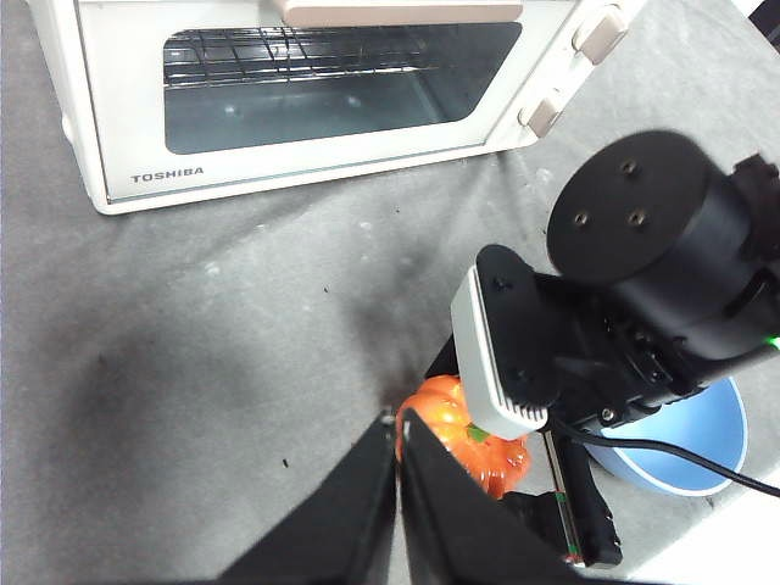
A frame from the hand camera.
Relative to the gripper, the bowl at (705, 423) is on the right.
The bowl lies ahead of the gripper tips, along the gripper axis, by 0.243 m.
Viewed through the wrist-mounted camera, the bowl is displaced vertically from the gripper's boresight by 0.166 m down.
